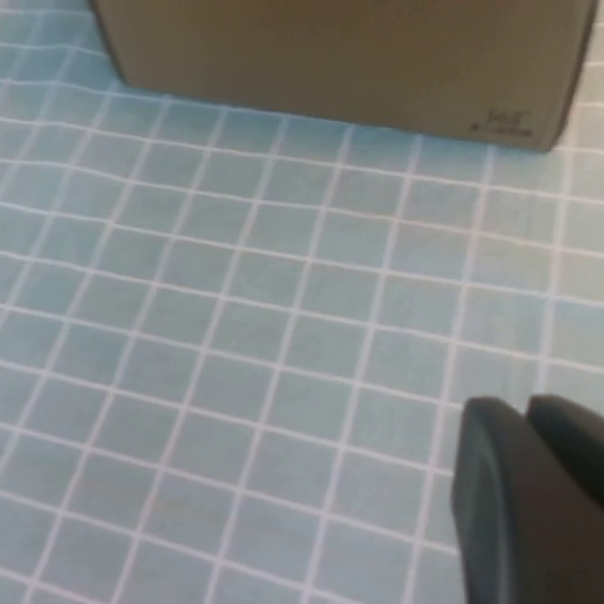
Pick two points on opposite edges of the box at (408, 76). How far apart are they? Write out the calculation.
Actual size ≈ 32.3 cm
Edges: (120, 76), (579, 76)
Size in pixels = 579 − 120 = 459 px
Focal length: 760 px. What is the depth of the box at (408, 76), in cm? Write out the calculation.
Distance = focal length × actual size ÷ size in pixels = 760 × 32.3 ÷ 459 = 53.5 cm
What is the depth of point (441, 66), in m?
0.475
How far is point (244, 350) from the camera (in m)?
0.472
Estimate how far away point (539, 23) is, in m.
0.422
